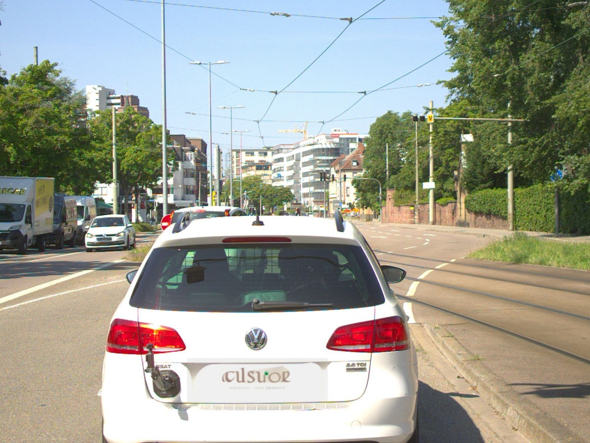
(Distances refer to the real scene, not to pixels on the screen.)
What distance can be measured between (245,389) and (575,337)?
8.79m

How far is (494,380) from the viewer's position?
10.5 metres

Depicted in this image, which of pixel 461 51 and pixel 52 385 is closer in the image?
pixel 52 385

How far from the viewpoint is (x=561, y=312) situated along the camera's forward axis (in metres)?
17.6

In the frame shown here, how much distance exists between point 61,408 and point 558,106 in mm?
41940

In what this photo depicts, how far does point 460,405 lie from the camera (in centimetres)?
975

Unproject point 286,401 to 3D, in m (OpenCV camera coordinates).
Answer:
(-0.04, 0.85, 6.04)

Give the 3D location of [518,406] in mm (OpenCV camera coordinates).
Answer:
(1597, 1314, 9061)

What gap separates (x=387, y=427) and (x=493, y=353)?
669 centimetres

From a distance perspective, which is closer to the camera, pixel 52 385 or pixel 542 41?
pixel 52 385

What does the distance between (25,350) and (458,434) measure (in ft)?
21.5

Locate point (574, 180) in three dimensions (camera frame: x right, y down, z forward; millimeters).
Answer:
(13411, -1956, 60740)

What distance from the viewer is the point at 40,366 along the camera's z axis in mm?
12394

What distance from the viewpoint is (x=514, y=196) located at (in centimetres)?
7467

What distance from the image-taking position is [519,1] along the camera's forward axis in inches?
2004

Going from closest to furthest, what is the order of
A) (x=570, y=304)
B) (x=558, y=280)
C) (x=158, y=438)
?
1. (x=158, y=438)
2. (x=570, y=304)
3. (x=558, y=280)

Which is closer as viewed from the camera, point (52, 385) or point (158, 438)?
point (158, 438)

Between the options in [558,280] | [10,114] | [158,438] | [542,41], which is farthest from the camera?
[10,114]

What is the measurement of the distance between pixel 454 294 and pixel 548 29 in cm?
3257

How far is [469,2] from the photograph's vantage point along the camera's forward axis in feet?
172

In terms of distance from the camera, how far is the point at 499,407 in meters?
9.50

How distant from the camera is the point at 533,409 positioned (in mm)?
8990

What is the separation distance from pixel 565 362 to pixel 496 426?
2.98m
